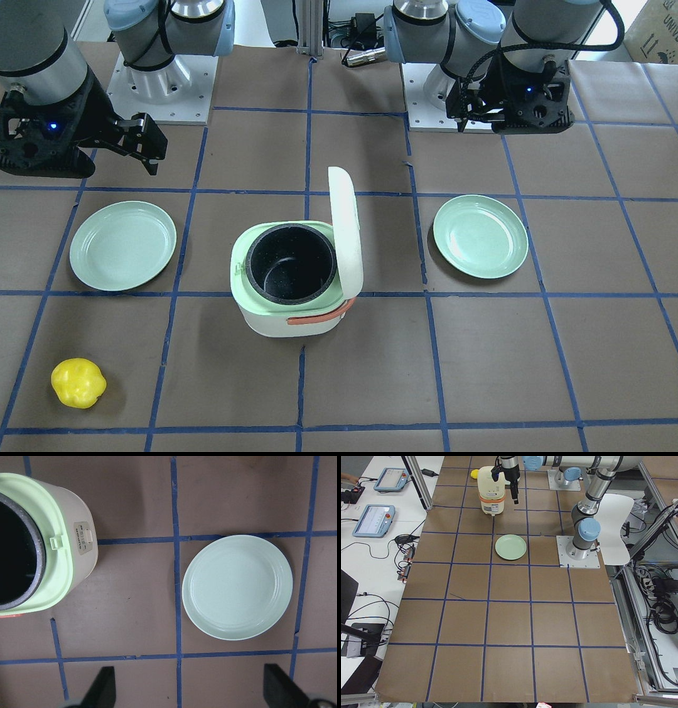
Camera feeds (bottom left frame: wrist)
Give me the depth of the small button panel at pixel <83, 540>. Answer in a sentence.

The image puts the small button panel at pixel <83, 540> at a depth of 33.4 centimeters.

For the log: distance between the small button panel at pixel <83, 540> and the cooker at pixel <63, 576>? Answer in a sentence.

The estimated distance from the cooker at pixel <63, 576> to the small button panel at pixel <83, 540> is 6.7 centimeters.

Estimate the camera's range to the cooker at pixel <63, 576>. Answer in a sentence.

Measured from the camera, the cooker at pixel <63, 576> is 29.0 centimeters away.

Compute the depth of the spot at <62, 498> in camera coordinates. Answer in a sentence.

The spot at <62, 498> is at a depth of 29.9 centimeters.

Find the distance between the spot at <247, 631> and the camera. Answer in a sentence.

The image puts the spot at <247, 631> at a depth of 47.3 centimeters.

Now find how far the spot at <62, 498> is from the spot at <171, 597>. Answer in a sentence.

The segment joining the spot at <171, 597> and the spot at <62, 498> has a length of 25.4 centimeters.

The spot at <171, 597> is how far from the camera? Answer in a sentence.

From the viewpoint of this photo, the spot at <171, 597> is 46.8 centimeters away.

